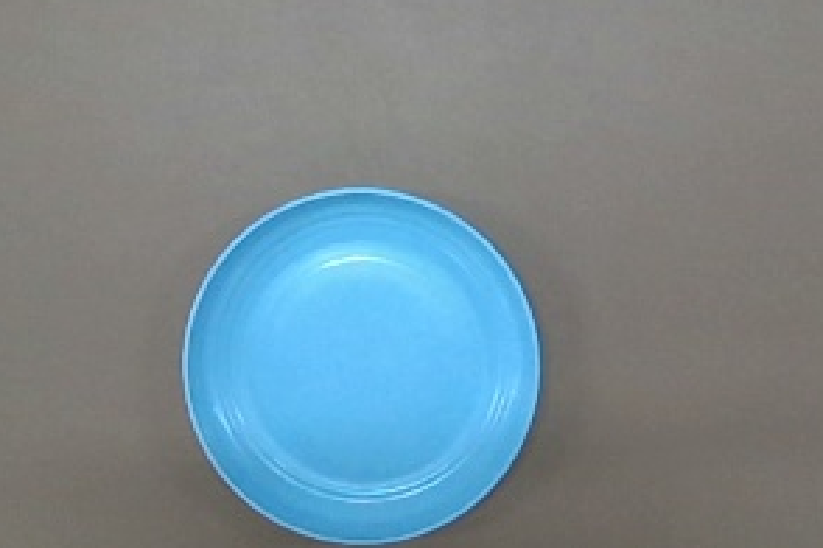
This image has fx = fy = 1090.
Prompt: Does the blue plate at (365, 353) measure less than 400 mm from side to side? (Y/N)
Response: Y

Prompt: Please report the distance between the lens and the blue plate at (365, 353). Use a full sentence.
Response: The distance from the camera to the blue plate at (365, 353) is 615 mm.

